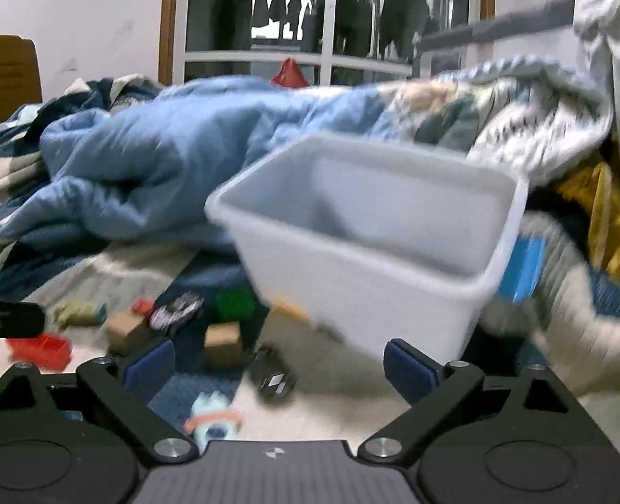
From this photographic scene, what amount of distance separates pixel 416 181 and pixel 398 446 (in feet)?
1.121

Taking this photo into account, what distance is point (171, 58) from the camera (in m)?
2.083

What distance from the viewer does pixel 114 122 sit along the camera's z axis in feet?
1.419

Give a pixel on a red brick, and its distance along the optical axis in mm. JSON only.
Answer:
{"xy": [42, 350], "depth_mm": 251}

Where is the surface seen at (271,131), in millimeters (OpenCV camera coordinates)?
(-48, -159, 454)

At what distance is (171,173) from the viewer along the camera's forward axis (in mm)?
413

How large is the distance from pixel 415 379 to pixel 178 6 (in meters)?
2.708

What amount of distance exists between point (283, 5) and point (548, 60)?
228.8cm

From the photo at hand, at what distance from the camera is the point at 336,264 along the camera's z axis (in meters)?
0.261

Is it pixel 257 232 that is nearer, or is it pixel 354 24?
pixel 257 232

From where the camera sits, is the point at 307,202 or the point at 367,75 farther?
the point at 367,75

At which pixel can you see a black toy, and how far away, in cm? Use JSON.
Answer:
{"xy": [272, 377], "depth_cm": 27.3}

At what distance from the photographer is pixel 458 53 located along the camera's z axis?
0.982 metres

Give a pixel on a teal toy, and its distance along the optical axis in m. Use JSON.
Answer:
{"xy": [212, 420], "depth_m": 0.231}

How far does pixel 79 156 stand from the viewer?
17.49 inches

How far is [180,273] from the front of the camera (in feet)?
1.442

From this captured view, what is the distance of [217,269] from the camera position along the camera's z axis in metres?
0.450

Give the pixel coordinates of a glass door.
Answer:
(334, 6)

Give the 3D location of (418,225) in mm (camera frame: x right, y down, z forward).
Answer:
(123, -30, 396)

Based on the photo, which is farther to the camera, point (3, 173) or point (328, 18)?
point (328, 18)

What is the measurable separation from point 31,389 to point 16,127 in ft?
3.040
